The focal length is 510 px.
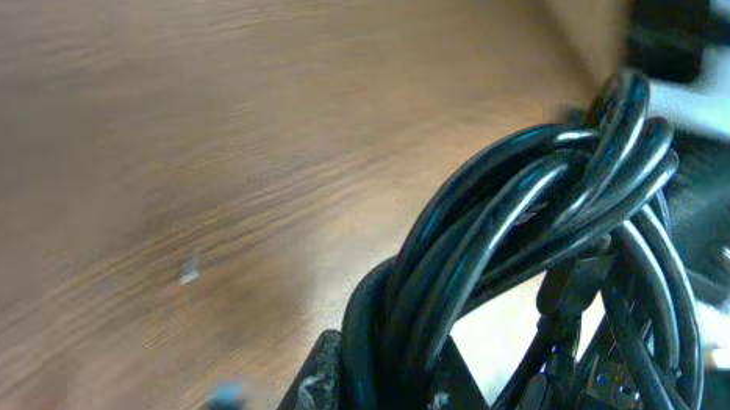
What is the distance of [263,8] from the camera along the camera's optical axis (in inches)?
18.84

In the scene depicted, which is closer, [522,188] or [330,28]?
[522,188]

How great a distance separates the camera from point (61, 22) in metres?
0.361

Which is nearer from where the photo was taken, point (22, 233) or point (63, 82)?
point (22, 233)

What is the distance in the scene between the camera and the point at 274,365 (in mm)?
365

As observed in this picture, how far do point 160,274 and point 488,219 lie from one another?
0.979 feet

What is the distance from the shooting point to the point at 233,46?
0.442 meters

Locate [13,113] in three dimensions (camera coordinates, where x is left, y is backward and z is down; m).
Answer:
(0.218, -0.322, -0.057)

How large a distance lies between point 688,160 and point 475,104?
44.6cm

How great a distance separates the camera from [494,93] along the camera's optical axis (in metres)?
0.675

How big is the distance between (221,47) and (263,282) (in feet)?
0.667

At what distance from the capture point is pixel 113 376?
0.306 meters

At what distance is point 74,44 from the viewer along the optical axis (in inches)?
14.19

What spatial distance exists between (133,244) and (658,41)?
1.051 ft

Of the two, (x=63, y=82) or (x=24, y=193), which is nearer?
(x=24, y=193)

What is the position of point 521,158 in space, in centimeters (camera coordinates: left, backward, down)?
(-3.1, -9.8, -0.9)

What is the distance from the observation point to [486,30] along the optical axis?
0.729 meters

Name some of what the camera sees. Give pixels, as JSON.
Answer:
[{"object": "cables", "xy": [549, 251]}]
